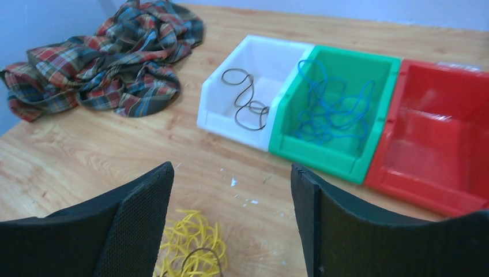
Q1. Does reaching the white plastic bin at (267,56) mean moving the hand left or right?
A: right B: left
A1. A

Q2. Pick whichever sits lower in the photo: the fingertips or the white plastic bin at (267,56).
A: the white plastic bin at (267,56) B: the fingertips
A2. B

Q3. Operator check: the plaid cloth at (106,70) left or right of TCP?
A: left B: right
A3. A

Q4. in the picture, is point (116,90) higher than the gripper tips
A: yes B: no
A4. A

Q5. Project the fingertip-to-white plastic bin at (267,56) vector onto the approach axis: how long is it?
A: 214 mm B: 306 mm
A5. B

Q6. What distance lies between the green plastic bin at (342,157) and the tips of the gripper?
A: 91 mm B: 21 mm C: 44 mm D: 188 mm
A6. D

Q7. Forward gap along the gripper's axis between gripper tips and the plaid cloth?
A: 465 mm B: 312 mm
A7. B

